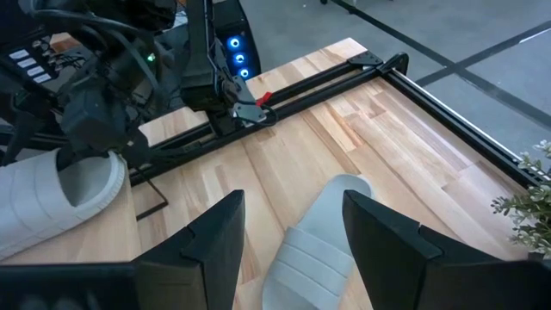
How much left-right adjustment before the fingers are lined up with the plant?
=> Measured sideways from the fingers, the position of the plant is 254 millimeters to the right.
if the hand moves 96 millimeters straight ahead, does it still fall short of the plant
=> yes
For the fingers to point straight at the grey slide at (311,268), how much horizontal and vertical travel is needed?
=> The gripper is lined up with the grey slide at (311,268) once it moves 36 millimeters to the right and 203 millimeters down.
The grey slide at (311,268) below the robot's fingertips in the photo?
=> Yes.
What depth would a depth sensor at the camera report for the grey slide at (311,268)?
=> The range from the camera to the grey slide at (311,268) is 351 millimeters.
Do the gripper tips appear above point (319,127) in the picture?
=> No.
